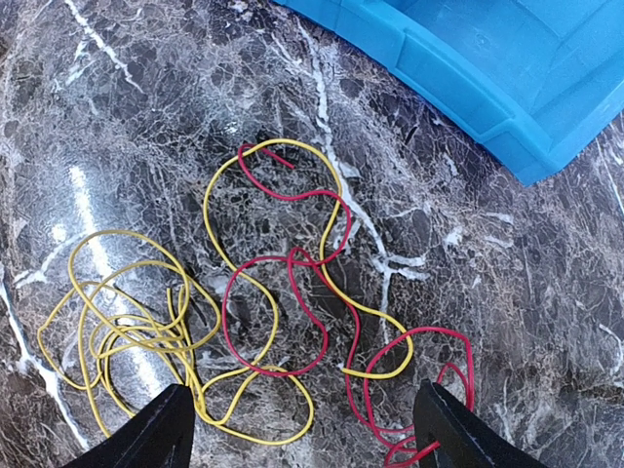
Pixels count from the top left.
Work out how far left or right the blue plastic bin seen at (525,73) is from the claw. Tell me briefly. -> Should be 18.4 centimeters to the right.
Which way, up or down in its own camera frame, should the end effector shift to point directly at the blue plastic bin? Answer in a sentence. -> Go up.
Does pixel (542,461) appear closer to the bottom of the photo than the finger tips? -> Yes.
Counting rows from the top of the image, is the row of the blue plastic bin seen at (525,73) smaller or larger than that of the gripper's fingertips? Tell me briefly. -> The row number is smaller for the blue plastic bin seen at (525,73).
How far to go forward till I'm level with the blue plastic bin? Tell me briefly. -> Around 19.0 centimeters forward.
